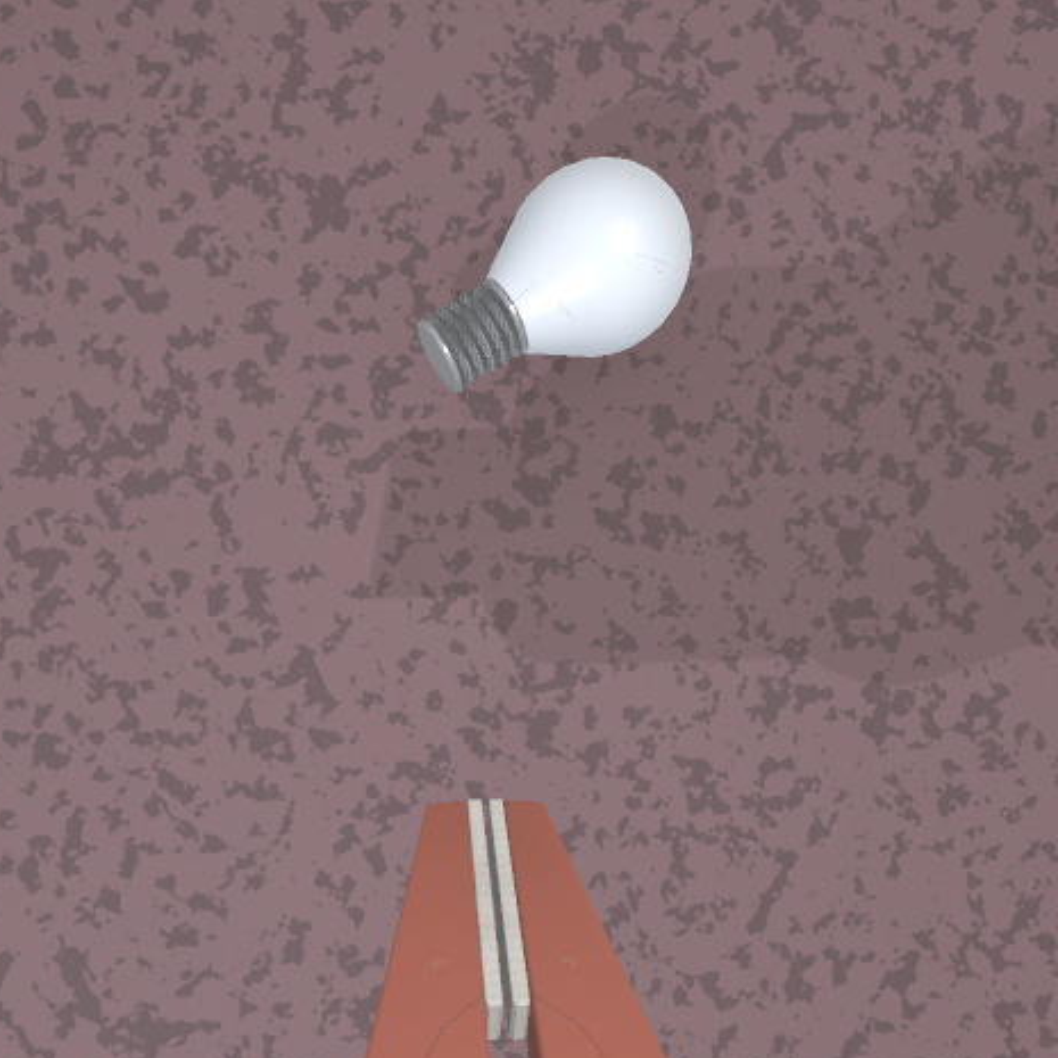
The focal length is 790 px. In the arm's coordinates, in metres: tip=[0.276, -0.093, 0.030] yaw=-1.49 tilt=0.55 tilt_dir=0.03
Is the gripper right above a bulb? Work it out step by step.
Bulb: at (569, 274)
Spot straight below the gripper: (464, 771)
Error right in the picture ≈ 0.015 m
Error up in the picture ≈ 0.083 m
Picture right, in the arm's axes = (cos(yaw), sin(yaw)) = (cos(-1.49), sin(-1.49)) = (0.081, -0.997)
Picture up, in the arm's axes = (-sin(yaw), cos(yaw)) = (0.997, 0.081)
Move = error right × picture right + error up × picture up = 0.015 × (0.081, -0.997) + 0.083 × (0.997, 0.081) = (0.084, -0.008) m
Goal = tip + move = (0.276, -0.093) + (0.084, -0.008) = (0.360, -0.101) m
Length of the move = √(0.084² + (-0.008)²) = 0.084 m
Lined up (within 0.02 m)? 0.084 ≥ 0.02, so no
